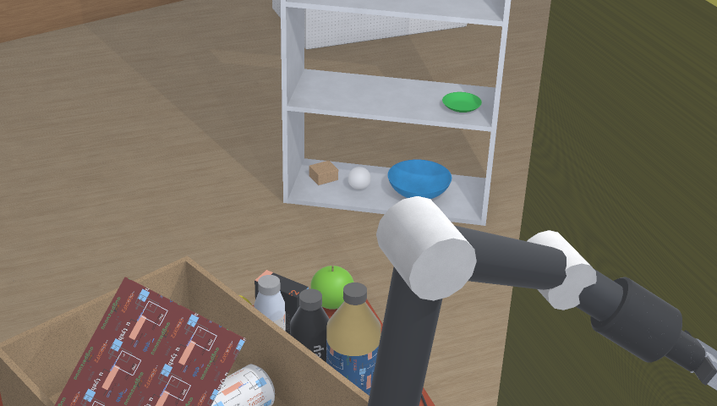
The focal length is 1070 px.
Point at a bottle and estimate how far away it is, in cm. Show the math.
Pixel: (353, 337)
Edge pixels: (345, 376), (362, 284)
Size in pixels = √((362 - 345)² + (376 - 284)²) = 94 px
Physical size ≈ 12.5 cm
Distance from the camera = focal length × physical size / size in pixels = 1070 × 12.5 / 94 = 142.3 cm
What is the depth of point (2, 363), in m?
1.34
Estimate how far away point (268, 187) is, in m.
3.14
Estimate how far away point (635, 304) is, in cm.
110.0
